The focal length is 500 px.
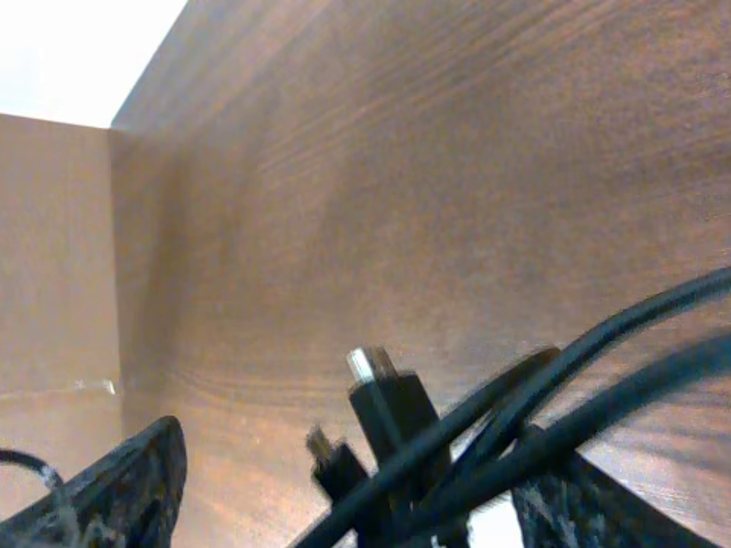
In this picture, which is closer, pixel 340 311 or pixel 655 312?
pixel 655 312

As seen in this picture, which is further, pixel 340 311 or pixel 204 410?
pixel 204 410

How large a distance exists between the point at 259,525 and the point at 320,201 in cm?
27.3

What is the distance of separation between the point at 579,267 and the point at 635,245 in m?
0.022

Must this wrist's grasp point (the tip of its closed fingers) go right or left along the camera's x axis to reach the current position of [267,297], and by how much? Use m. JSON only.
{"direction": "left", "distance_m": 0.075}

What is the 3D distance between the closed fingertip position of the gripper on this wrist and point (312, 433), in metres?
0.261

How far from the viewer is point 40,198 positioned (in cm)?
71.8

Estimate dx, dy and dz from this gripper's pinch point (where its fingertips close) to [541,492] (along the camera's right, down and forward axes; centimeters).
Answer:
(3.2, 0.2, -1.3)

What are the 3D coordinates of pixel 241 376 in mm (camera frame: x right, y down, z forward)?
(-108, 89, 425)

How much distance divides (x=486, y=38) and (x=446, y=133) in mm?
45

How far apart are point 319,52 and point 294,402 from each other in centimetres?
24.5

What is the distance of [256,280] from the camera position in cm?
40.3

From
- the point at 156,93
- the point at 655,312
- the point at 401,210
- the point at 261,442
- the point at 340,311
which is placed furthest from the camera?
the point at 156,93

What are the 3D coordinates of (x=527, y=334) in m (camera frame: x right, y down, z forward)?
(0.069, 0.026, 0.213)

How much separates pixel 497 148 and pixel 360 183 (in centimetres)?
9.7

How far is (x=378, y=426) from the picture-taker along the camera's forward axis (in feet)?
0.393

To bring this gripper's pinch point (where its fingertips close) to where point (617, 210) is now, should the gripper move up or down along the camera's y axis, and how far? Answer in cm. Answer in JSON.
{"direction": "up", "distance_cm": 5.8}

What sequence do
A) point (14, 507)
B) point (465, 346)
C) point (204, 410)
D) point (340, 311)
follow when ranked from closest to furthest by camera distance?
point (465, 346)
point (340, 311)
point (204, 410)
point (14, 507)

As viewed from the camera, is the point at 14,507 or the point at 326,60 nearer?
the point at 326,60

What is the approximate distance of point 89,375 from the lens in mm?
725

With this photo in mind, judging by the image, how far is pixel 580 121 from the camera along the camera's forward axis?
0.194m

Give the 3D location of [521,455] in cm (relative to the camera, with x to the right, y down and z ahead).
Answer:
(2.8, 3.3, 8.9)

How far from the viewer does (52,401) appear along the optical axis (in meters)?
0.691

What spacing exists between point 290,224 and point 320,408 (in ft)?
0.435

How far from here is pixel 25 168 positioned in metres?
0.710

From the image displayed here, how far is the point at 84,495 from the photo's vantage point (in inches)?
2.51

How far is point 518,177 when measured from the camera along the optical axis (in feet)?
0.706
